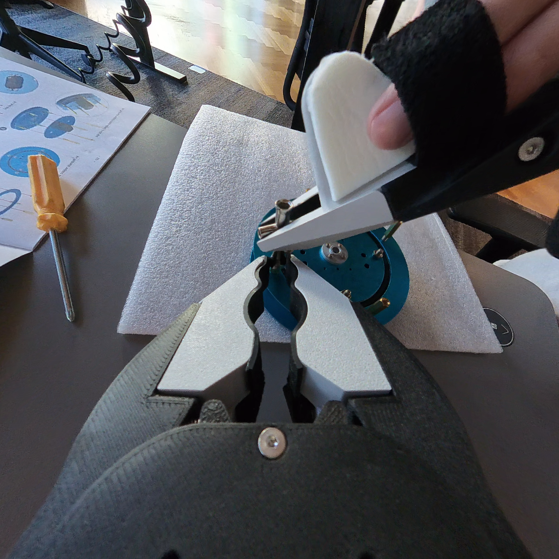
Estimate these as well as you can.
Input: Less than 500 mm from the camera: is that where the printed paper sheet at (69, 120) is? Answer in JSON.
Output: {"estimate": true}
Input: Find the difference in distance from the camera, the white foam sheet at (211, 196) versus the small dark screw at (275, 262). (Unit: millimetres) Answer in JSON.
Output: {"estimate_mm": 65}
Input: In this picture, how far from the camera is the orange-handled screwdriver at (47, 193)? (Unit: millimetres) Answer in JSON.
Output: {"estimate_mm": 172}
Input: From the small dark screw at (275, 262), how far is the orange-handled screwdriver at (47, 193)? (Unit: millimetres) Answer in JSON.
Output: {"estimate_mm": 178}
Input: is the spot at pixel (77, 29) nearer to camera compared to the dark table at (75, 378)
Answer in JSON.
Output: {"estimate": false}
Input: How far does the spot at pixel (409, 325) lie from the point of view of this shot? (Unit: millimetres) Answer in JSON.
Output: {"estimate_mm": 186}
Input: Tell me how far into the scene the spot at pixel (109, 336) sits, measured from the camera. (Unit: millimetres) Answer in JSON.
Output: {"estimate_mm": 149}
Input: camera to the spot at pixel (530, 432) distance pls
(Unit: millimetres) Answer in JSON.
Output: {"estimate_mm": 163}
